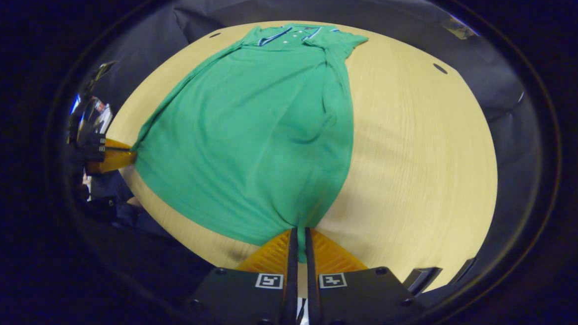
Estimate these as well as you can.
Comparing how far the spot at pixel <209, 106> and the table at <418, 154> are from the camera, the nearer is the table at <418, 154>.
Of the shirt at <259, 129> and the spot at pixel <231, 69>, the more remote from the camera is the spot at pixel <231, 69>.
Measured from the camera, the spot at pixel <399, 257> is 4.1 in away.
